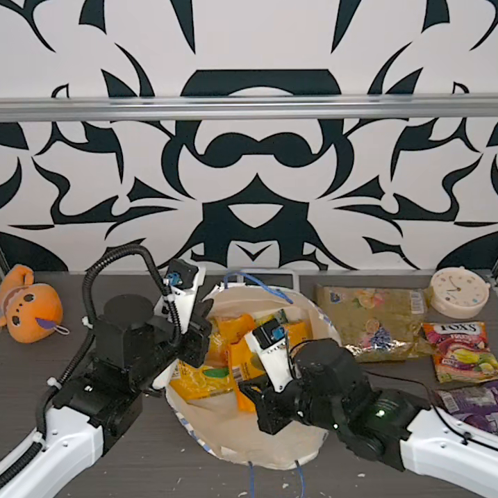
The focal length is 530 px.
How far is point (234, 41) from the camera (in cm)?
88.2
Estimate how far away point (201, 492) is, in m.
0.908
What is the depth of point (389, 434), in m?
0.568
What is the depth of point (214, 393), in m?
1.004
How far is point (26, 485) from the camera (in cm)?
48.2
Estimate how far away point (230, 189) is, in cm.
111.6
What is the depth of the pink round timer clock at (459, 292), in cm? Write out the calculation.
Endpoints: (431, 282), (487, 303)
True size ≈ 12.5 cm
Size in pixels = √((487 − 431)² + (303 − 282)²) = 60 px
Depth = focal length × true size / size in pixels = 530 × 12.5 / 60 = 110.4 cm
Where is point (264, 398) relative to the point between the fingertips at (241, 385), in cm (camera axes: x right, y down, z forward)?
2.8, 0.4, -11.0
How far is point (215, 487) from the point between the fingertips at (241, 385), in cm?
22.0
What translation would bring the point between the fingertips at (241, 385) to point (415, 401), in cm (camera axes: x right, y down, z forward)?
19.3, -0.5, -21.0
